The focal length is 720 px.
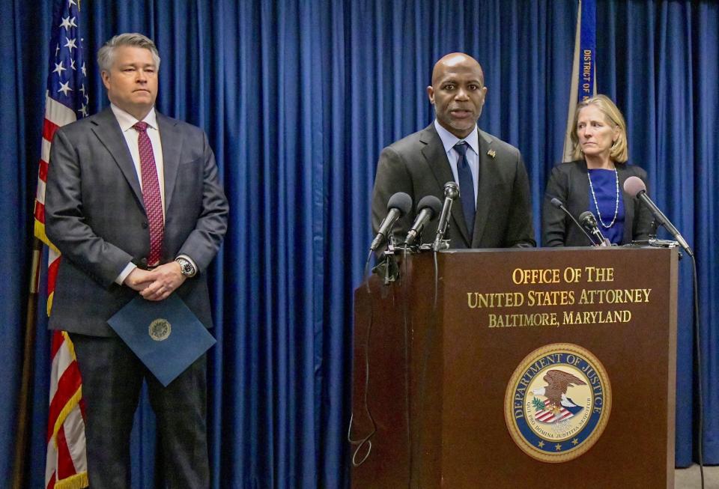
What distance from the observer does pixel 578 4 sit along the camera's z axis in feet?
12.9

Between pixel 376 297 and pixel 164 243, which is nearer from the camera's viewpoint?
pixel 376 297

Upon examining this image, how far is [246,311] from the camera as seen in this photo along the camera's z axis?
3.48m

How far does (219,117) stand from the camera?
3.41 meters

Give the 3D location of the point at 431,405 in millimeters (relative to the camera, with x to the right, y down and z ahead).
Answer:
(176, 392, 1748)

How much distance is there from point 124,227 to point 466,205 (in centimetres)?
126

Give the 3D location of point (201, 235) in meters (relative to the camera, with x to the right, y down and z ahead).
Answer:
(-0.60, -0.03, 2.73)

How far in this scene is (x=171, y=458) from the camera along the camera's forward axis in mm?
2742

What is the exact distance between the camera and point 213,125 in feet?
11.4

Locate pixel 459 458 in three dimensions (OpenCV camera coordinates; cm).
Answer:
(24, 51, 171)

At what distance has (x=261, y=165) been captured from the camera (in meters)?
3.55

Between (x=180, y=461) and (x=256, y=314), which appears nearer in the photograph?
(x=180, y=461)

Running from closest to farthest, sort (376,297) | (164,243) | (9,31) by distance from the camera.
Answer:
(376,297)
(164,243)
(9,31)

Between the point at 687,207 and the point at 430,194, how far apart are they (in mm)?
2459

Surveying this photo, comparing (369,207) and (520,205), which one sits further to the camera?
(369,207)

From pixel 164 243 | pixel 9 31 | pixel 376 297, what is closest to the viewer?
pixel 376 297

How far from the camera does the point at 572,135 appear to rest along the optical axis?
3504 mm

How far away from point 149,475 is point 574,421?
2.27 meters

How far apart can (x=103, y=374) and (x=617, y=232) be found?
7.46ft

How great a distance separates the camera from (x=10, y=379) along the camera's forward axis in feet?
10.3

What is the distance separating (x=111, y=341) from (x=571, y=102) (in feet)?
8.28

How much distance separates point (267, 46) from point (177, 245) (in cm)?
127

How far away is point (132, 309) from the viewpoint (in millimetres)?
2596
